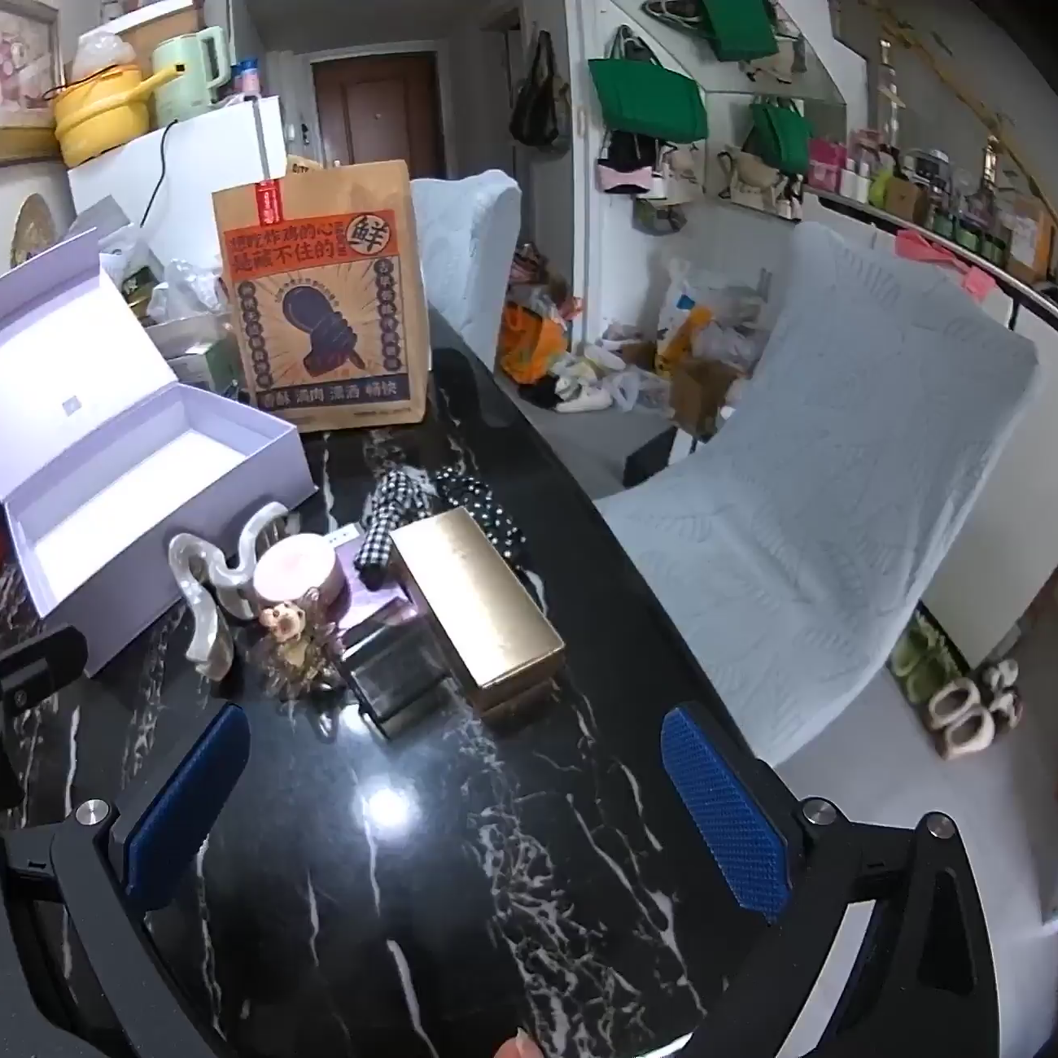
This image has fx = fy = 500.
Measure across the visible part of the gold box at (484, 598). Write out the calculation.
Actual span ~ 4.8 cm
Endpoints: (433, 628), (517, 580)
Span in the image = sqrt((517 - 433)**2 + (628 - 580)**2) = 97 px
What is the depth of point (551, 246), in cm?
200.8
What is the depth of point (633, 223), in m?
1.64
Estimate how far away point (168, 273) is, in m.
0.48
